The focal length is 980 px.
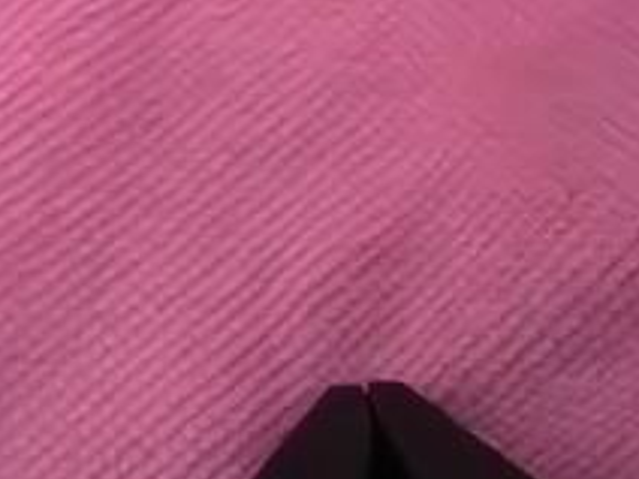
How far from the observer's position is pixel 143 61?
0.369 feet

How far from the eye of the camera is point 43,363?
0.335ft

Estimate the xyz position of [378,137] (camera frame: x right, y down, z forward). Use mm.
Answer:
(7, -12, 113)

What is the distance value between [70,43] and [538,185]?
0.182 ft

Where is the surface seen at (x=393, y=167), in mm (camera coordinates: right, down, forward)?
(8, -8, 112)

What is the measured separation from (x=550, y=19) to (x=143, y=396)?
2.56 inches

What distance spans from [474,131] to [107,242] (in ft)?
0.143

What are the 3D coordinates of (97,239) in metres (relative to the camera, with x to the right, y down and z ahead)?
(-0.024, 0.000, 0.106)

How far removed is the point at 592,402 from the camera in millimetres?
107

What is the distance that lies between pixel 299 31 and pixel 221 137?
1.7 cm

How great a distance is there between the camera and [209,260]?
0.106 metres

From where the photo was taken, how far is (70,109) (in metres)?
0.109

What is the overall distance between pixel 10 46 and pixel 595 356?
7.4 centimetres

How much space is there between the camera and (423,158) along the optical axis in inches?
4.43

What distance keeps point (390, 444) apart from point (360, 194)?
0.032m

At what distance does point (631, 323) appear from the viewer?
108 millimetres

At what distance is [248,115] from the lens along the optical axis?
0.113 metres

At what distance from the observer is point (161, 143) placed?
110mm
